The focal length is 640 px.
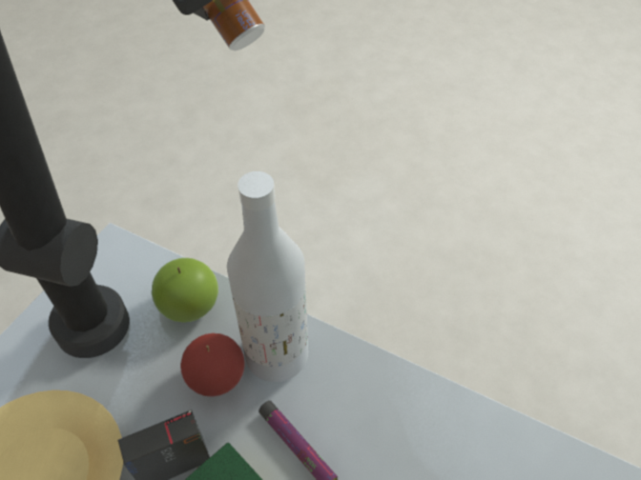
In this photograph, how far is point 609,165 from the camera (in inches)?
71.16

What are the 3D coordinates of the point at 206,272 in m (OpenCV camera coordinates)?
(-0.136, 0.040, 0.772)

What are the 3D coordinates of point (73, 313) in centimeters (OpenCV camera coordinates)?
(-27.4, 8.2, 72.3)

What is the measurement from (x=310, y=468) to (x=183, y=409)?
16.4cm

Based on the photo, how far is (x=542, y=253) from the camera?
1.614 m

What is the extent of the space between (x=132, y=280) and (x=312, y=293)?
0.743m

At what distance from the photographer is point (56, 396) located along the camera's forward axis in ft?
2.383

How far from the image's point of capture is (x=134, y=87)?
2.016 m

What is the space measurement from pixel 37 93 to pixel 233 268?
5.453 ft

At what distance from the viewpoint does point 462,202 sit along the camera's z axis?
1.722m

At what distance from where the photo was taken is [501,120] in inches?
75.77

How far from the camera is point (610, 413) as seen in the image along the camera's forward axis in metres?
1.350

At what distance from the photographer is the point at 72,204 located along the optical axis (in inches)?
67.77

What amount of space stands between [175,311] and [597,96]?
1.715 metres

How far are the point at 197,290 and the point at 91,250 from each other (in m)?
0.131

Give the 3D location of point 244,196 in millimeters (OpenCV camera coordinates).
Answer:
(-62, -36, 530)

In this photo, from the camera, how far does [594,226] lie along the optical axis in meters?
1.669

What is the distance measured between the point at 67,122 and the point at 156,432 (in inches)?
59.55
